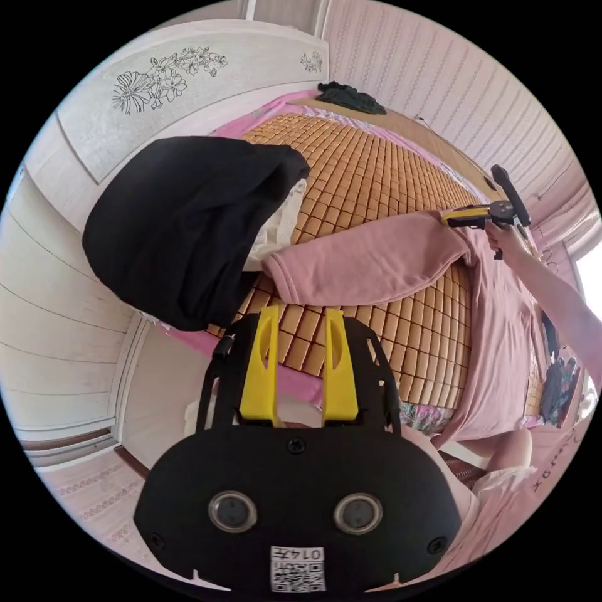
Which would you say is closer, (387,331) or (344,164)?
(387,331)

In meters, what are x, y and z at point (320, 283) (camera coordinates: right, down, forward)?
(0.019, -0.030, 0.224)

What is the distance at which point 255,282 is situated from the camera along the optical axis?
0.741ft

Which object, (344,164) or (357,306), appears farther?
(344,164)

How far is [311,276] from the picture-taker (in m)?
0.221

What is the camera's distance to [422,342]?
9.32 inches

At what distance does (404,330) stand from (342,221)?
20.1cm

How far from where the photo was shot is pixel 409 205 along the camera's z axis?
1.055ft

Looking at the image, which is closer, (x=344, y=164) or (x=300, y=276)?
(x=300, y=276)

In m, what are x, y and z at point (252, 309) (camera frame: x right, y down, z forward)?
(-0.067, 0.004, 0.217)

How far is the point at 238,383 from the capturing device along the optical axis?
6.9 cm

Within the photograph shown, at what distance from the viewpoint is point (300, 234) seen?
257 millimetres

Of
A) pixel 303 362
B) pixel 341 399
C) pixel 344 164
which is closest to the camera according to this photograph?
pixel 341 399

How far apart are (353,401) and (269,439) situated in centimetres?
3.6

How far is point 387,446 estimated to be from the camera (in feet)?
0.143

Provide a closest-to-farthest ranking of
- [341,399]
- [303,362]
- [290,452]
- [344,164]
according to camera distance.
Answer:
1. [290,452]
2. [341,399]
3. [303,362]
4. [344,164]

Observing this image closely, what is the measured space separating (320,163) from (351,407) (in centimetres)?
45.4

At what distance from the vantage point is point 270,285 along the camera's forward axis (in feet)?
0.750

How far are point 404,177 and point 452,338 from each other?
0.427 metres

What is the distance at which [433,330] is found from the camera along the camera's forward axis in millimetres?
245

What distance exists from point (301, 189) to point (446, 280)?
0.313 m

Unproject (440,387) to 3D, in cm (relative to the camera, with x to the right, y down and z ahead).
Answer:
(22.0, 13.2, 21.9)

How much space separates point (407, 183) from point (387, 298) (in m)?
0.369
